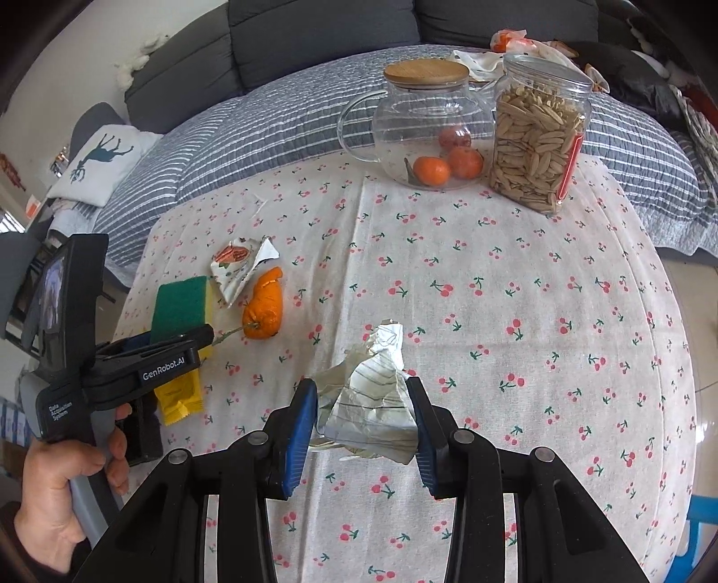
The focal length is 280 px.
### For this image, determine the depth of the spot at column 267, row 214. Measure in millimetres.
319 millimetres.

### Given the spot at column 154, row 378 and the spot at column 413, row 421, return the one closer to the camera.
The spot at column 413, row 421.

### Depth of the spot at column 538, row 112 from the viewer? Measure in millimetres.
144 millimetres.

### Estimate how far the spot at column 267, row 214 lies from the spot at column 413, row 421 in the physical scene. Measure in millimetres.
311 millimetres.

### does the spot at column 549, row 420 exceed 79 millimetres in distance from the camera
Yes.

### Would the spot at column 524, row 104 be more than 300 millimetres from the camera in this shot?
No.

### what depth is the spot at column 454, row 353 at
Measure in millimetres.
189 millimetres.

